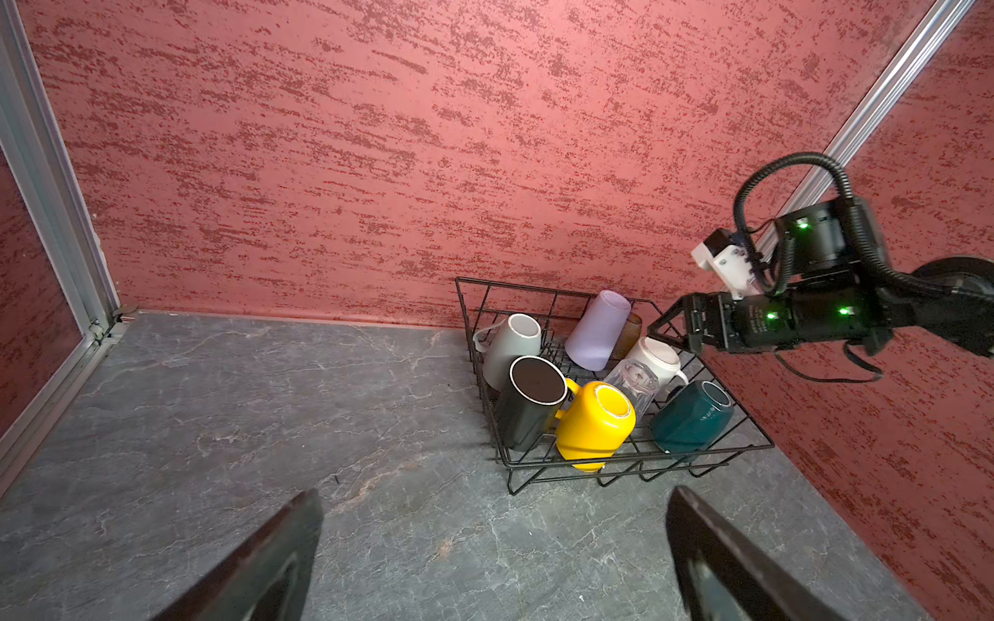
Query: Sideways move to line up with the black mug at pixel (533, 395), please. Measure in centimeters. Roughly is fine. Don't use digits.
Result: right five centimetres
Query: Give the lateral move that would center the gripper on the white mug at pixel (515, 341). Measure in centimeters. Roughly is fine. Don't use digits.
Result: right four centimetres
